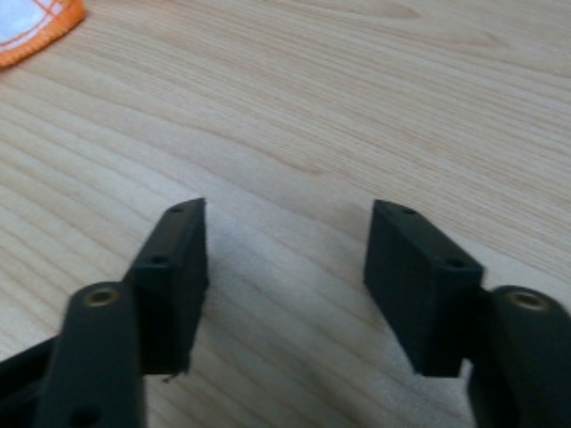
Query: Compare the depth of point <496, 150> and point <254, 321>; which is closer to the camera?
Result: The nearer to the camera, of point <496, 150> and point <254, 321>, is point <254, 321>.
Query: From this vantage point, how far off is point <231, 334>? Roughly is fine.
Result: Point <231, 334> is at a depth of 100 millimetres.
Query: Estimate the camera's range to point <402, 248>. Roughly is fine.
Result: The distance from the camera to point <402, 248> comes out to 80 millimetres.
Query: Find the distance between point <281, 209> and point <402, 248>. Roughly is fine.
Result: Going straight from point <281, 209> to point <402, 248> covers 47 millimetres.
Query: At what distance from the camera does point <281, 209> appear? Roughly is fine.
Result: Measured from the camera, point <281, 209> is 119 millimetres away.
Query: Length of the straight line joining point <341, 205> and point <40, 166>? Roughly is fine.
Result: Point <341, 205> and point <40, 166> sit about 98 millimetres from each other.
